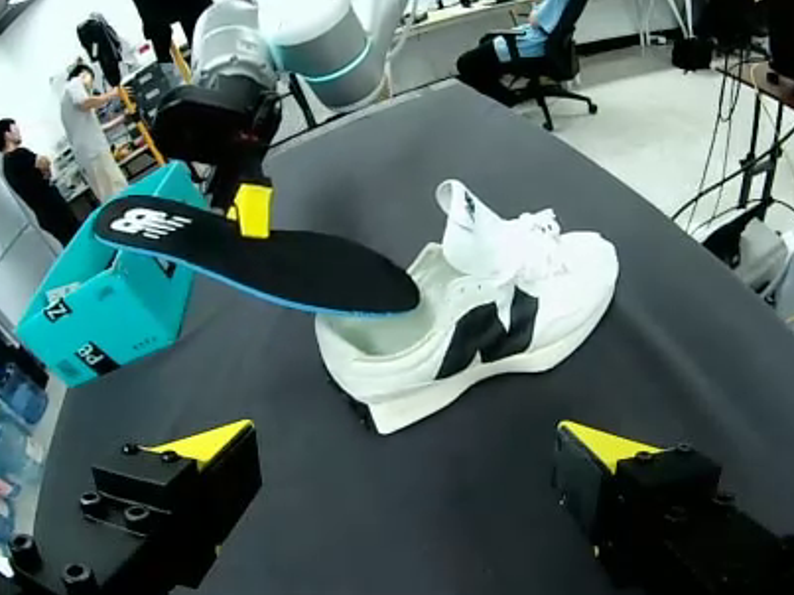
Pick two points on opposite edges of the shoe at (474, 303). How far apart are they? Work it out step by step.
Real span: about 24.2 cm
Opposite edges: (368, 417), (554, 218)
Span in pixels = sqrt((554 - 368)^2 + (417 - 218)^2) = 272 px
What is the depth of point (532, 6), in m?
2.599
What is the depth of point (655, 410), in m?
0.287
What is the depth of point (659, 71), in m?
2.688
